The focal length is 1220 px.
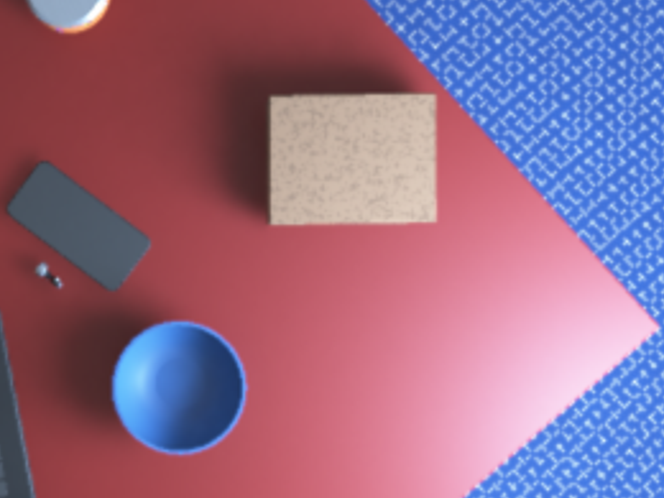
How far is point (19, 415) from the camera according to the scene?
1.219 meters

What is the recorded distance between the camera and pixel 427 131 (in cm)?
122.1

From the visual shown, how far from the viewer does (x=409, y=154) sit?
4.001 feet

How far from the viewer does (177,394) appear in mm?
1240

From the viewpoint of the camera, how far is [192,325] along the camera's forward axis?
1.196 metres

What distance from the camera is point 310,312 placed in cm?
125.9

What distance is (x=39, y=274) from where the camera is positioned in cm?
121.6

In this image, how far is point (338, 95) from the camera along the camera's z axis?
3.976 ft

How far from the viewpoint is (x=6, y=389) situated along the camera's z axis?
1.213 metres
